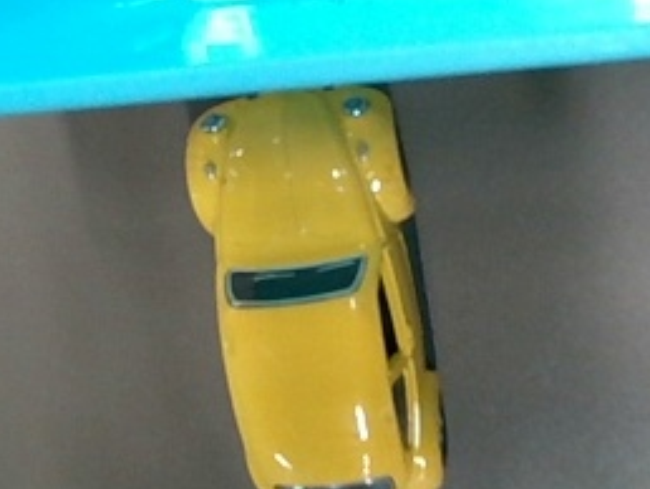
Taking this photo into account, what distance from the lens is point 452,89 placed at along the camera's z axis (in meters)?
0.219

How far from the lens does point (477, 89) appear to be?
218 mm

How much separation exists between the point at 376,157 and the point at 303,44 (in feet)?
0.210

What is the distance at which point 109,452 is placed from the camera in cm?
26.4

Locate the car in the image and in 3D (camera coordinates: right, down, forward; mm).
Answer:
(318, 339), at (-1, 20, 209)

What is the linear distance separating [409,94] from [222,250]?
0.054 metres

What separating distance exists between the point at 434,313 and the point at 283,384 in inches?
1.80

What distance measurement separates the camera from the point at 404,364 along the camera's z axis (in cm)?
21.8

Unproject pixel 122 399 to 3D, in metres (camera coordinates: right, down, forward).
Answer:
(-0.050, 0.039, 0.259)

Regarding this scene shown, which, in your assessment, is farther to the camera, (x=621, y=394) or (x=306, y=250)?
(x=621, y=394)

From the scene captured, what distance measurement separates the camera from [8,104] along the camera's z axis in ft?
0.459

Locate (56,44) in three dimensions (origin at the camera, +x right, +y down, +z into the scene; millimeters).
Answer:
(-42, -32, 162)

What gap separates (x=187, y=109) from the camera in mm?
233

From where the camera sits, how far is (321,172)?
0.687 ft

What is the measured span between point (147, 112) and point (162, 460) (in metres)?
0.090

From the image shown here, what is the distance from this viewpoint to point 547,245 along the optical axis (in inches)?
9.00

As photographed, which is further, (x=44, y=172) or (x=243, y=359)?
(x=44, y=172)

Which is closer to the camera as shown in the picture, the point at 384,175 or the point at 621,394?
the point at 384,175
